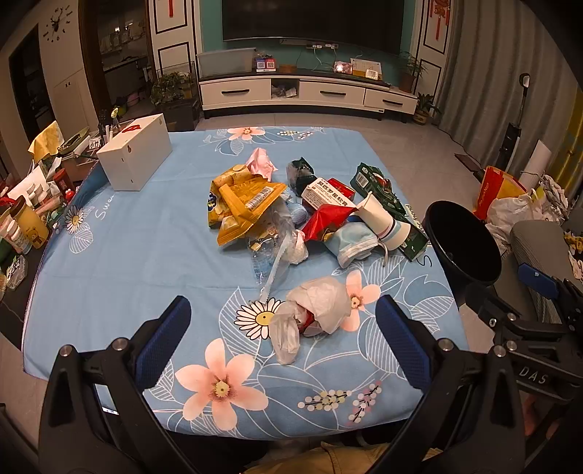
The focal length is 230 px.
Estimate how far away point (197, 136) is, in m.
0.59
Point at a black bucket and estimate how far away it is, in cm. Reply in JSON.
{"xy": [466, 251], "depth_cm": 43.4}
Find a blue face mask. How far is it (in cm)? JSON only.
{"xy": [353, 241], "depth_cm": 29.8}
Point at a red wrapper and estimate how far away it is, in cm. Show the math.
Pixel: (331, 216)
Edges: (315, 211), (335, 229)
Size in pixels = √((335 - 315)² + (229 - 211)²) = 27 px
True size ≈ 3.7 cm
Distance = focal length × true size / size in pixels = 230 × 3.7 / 27 = 31.5 cm
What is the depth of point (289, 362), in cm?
22.8
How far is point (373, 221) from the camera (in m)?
0.29
